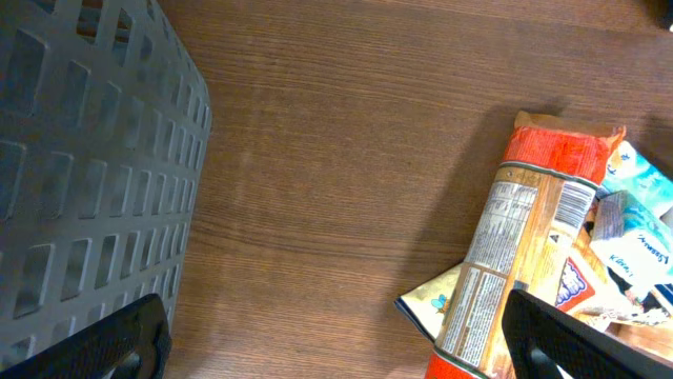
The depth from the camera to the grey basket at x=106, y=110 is 160 mm.
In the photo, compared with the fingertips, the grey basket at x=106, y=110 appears higher.
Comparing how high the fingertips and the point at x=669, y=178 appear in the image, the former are lower.
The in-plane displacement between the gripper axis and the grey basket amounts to 109 mm to the left and 36 mm up.
